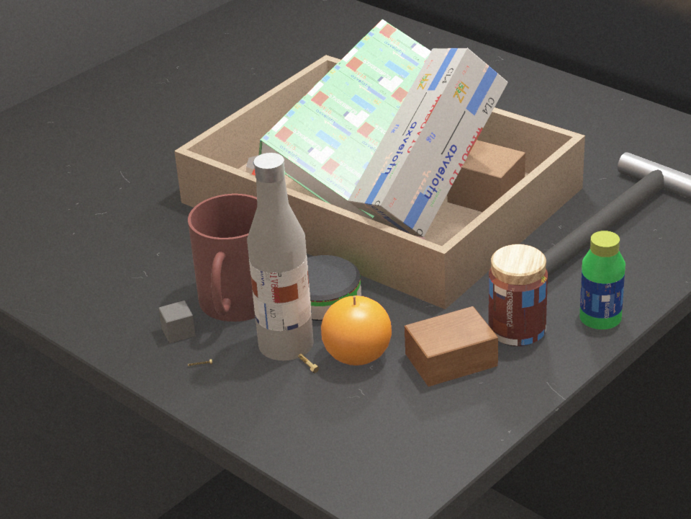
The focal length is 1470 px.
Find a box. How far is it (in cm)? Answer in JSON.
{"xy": [486, 176], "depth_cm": 175.3}
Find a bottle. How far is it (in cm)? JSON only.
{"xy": [602, 282], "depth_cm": 155.6}
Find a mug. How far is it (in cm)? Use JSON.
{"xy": [223, 255], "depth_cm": 157.9}
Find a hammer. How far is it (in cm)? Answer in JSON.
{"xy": [620, 206], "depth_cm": 174.4}
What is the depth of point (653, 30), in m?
1.963
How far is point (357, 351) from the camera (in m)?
1.525
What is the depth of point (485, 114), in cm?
168.2
